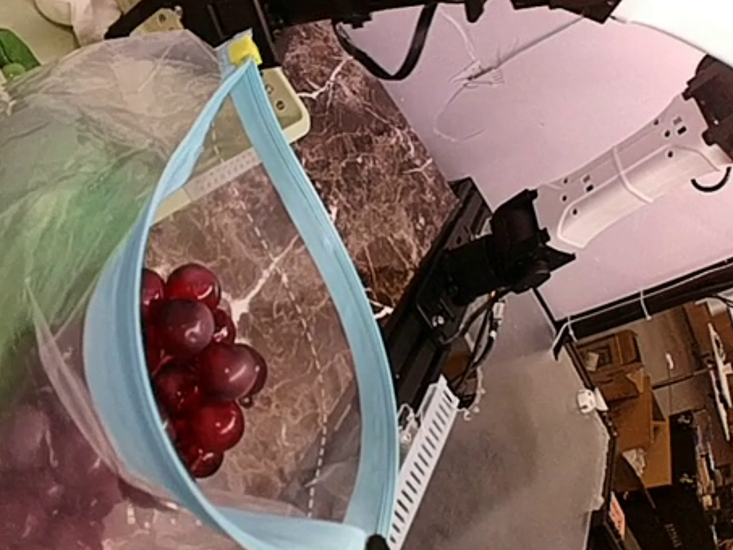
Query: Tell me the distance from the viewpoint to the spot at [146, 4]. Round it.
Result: 24 centimeters
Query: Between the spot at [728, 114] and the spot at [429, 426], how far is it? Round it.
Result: 38 centimeters
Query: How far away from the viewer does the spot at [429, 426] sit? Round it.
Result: 52 centimeters
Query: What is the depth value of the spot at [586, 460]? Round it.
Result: 81 centimeters
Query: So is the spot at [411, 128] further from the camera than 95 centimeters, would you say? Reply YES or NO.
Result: NO
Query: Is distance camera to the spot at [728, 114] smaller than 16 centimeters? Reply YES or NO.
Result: NO
